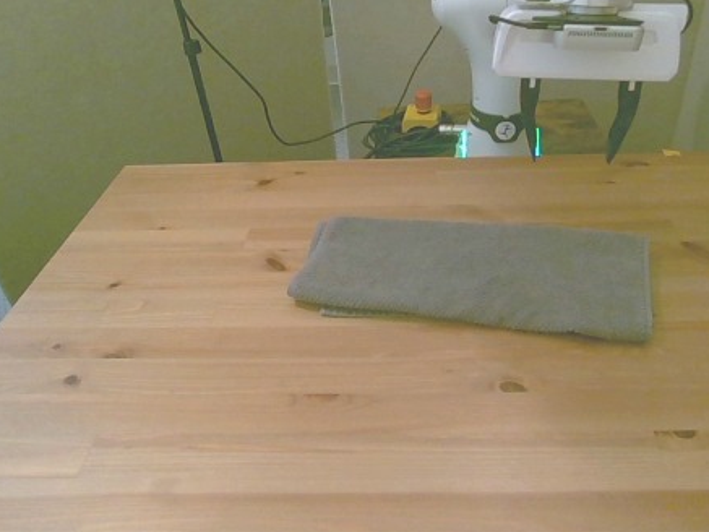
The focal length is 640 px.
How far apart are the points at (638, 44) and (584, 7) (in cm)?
7.8
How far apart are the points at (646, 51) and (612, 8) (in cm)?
6.8
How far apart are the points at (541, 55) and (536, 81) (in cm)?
3.1
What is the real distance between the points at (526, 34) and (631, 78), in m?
0.123
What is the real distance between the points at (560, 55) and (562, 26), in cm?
3.0
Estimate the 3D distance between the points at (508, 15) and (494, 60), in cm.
5.0
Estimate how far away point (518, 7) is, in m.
0.657
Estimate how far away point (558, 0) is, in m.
0.638
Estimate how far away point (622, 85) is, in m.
0.692
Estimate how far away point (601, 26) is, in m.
0.662
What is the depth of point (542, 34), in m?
0.673
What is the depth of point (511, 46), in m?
0.678
